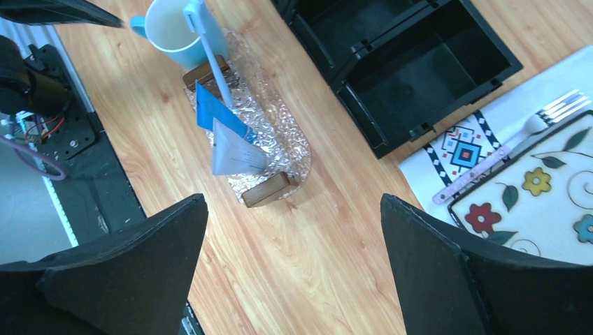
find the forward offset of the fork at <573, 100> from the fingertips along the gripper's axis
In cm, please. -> Looks like 22.2 centimeters.
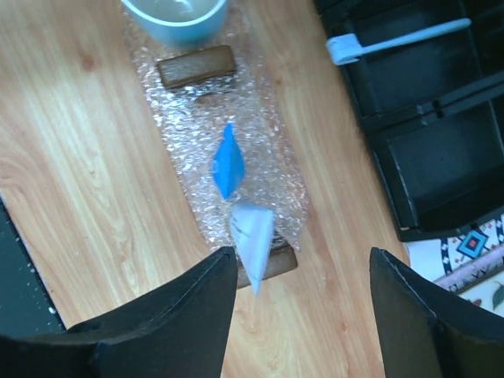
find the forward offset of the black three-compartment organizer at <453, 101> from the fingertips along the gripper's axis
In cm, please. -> Looks like 21.3 centimeters.
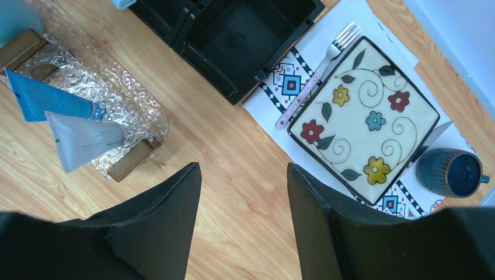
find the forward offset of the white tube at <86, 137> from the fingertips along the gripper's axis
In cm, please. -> Looks like 6.1 centimeters.
